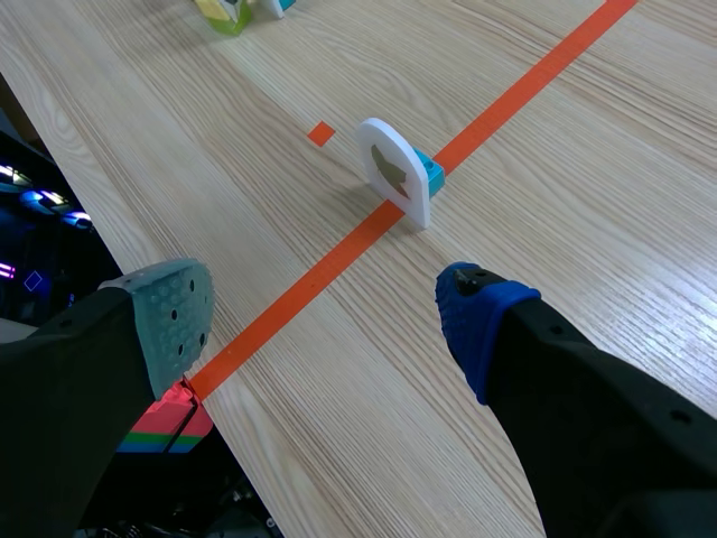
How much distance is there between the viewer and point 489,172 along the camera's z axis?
0.327 metres

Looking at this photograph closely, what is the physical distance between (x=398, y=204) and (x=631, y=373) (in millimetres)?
263

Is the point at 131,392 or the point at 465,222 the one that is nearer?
the point at 131,392

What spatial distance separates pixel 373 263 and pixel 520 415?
0.227 metres

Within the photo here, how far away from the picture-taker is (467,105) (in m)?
0.353

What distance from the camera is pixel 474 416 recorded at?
0.271 meters

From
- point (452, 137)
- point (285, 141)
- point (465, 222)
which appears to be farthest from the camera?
point (285, 141)

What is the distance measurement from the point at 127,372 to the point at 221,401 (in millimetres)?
240

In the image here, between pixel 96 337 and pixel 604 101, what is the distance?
0.360m

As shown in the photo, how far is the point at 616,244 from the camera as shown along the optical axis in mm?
285

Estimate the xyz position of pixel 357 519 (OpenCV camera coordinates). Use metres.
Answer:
(-0.004, 0.155, 0.267)

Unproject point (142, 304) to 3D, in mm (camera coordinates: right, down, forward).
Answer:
(-51, 8, 99)

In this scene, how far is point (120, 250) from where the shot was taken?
1.286 ft

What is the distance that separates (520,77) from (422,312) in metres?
0.207

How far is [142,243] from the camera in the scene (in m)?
0.388

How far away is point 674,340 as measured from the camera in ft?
0.845

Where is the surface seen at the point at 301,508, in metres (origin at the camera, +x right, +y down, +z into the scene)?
(-0.040, 0.154, 0.278)

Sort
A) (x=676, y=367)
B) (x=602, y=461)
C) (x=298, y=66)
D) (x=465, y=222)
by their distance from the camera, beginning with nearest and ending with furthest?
(x=602, y=461)
(x=676, y=367)
(x=465, y=222)
(x=298, y=66)

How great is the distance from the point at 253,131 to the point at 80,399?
358 millimetres

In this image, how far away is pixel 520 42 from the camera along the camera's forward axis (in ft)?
1.186

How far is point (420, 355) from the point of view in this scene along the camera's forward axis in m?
0.292

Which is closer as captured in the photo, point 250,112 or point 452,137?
point 452,137

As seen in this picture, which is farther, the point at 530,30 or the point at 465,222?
the point at 530,30
